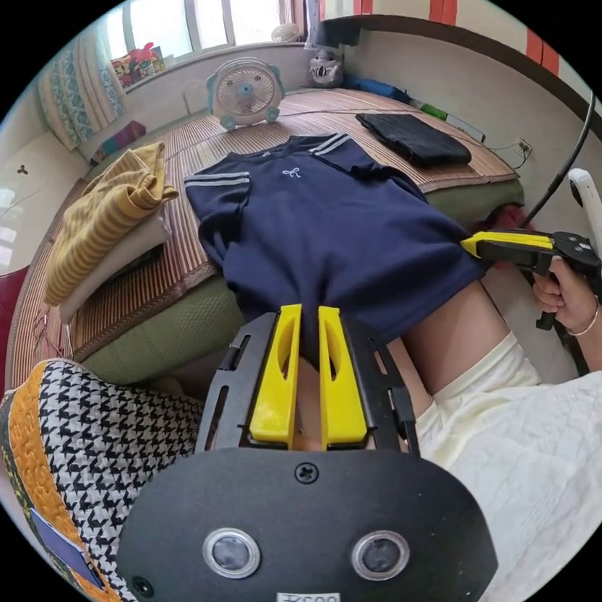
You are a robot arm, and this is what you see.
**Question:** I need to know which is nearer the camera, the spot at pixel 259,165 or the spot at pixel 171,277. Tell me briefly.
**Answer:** The spot at pixel 171,277, I think.

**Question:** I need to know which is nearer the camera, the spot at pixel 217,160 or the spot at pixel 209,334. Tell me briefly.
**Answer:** The spot at pixel 209,334, I think.

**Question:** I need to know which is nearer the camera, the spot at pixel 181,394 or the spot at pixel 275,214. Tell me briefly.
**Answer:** The spot at pixel 275,214, I think.

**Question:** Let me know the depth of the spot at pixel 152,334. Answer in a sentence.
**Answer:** I'd estimate 31.9 cm.

